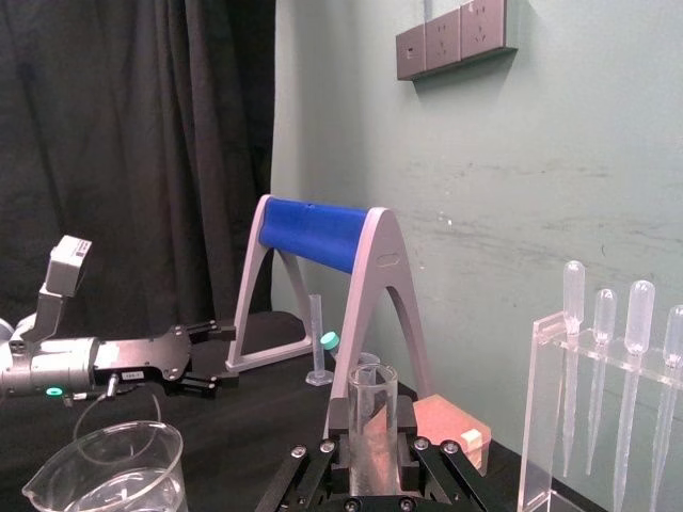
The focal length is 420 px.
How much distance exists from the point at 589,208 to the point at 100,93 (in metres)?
1.176

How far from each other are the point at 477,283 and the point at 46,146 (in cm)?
111.9

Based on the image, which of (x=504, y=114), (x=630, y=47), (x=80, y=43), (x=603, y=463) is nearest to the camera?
(x=630, y=47)

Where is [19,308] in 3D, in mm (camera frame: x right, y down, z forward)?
(-888, 126, 1134)

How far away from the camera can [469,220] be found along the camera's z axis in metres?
0.802

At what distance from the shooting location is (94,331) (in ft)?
3.970

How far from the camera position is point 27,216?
43.20 inches

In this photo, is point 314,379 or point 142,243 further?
point 142,243

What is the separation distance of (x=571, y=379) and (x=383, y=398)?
0.893 feet

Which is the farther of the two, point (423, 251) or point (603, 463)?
point (423, 251)

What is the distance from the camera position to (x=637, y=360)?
29.2 cm

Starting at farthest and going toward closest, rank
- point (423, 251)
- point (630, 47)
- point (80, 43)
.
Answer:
point (80, 43) → point (423, 251) → point (630, 47)

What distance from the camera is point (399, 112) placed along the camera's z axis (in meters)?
0.920

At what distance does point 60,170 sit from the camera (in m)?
1.102

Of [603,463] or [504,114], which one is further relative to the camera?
[504,114]

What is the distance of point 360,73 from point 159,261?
0.737 meters

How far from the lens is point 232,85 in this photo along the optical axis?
0.984m

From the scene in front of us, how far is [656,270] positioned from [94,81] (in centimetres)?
129.2

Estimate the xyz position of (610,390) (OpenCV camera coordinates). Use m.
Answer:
(0.381, 0.184, 0.597)

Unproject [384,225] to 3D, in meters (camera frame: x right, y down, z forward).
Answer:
(0.039, -0.037, 0.418)

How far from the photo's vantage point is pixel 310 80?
3.985ft

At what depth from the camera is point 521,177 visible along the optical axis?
69.7 cm

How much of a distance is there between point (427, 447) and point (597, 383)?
0.246 m
